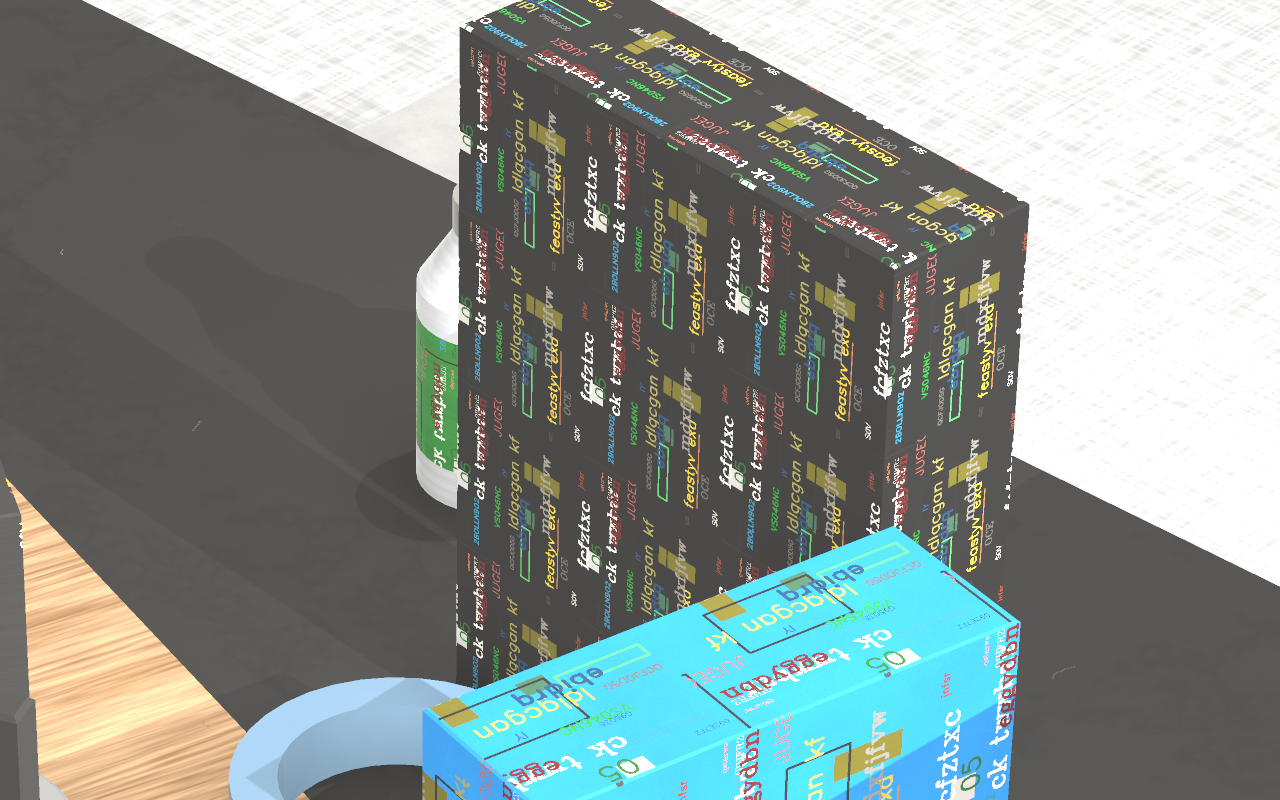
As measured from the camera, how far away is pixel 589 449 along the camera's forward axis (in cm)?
175.8

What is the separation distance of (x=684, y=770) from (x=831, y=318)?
0.177 meters

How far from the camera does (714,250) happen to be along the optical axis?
1673 millimetres

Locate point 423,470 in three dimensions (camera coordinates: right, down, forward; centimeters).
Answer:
(-7.6, 2.5, 197.5)

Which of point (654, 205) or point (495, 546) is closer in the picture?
point (654, 205)

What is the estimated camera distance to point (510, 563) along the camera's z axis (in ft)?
5.951

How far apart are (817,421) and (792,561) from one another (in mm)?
55

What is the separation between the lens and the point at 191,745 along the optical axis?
1.847 metres

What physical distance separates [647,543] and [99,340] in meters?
0.371

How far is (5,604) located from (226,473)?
0.875 feet

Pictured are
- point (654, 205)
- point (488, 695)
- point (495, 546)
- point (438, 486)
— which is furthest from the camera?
point (438, 486)

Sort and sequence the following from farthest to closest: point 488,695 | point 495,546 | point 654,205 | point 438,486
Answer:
1. point 438,486
2. point 495,546
3. point 654,205
4. point 488,695

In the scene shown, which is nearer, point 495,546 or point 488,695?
point 488,695

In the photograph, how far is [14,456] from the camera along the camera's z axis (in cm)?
199.1

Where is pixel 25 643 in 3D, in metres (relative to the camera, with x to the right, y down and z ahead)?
(-0.190, 0.075, 1.735)

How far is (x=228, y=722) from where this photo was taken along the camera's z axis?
185.8cm

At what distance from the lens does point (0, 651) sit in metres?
1.734

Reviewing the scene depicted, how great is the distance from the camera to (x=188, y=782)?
1830 mm

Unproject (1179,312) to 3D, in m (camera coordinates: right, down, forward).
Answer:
(0.329, -0.053, 3.415)

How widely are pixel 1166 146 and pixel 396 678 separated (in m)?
1.812

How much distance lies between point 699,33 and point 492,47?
0.064 meters

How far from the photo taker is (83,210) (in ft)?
7.006
